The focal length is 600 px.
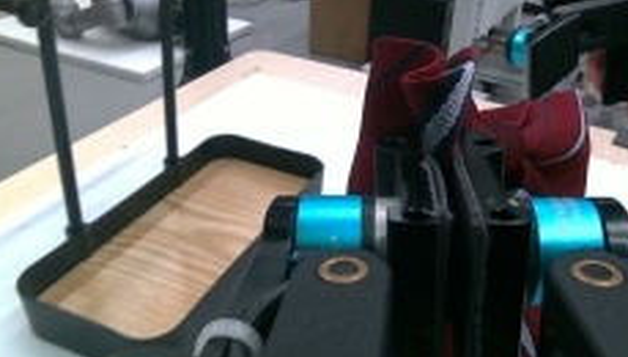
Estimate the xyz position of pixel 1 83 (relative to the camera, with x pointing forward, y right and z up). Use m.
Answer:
(2.098, -1.042, 0.322)

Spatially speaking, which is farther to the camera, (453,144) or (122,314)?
(122,314)

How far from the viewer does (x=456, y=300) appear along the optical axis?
8.4 centimetres

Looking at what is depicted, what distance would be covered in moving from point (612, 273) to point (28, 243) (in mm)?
405

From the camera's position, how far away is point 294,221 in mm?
87

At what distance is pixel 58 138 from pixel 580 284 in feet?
1.040

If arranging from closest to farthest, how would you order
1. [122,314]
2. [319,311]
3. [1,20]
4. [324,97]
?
[319,311] → [122,314] → [324,97] → [1,20]

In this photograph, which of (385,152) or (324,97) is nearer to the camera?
(385,152)

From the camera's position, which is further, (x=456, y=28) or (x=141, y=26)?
(x=141, y=26)

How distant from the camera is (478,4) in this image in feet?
6.632

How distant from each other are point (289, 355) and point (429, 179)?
41 millimetres

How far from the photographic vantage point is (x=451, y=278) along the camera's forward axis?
0.084 meters

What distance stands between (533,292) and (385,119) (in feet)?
0.134

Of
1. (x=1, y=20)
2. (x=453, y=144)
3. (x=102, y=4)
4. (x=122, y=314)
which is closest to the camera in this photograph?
(x=453, y=144)

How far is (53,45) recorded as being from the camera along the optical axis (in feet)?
1.005

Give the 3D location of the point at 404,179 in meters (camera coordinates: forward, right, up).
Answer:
(0.089, 0.014, 0.000)

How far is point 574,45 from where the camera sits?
223 millimetres

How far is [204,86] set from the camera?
65.2 centimetres

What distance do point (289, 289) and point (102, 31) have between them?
2.569 m

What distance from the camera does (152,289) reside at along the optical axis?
1.174ft

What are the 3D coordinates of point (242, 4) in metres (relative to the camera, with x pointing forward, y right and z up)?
(2.997, -0.349, 0.875)

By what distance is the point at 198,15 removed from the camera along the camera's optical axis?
61.44 inches

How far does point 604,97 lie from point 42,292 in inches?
12.33
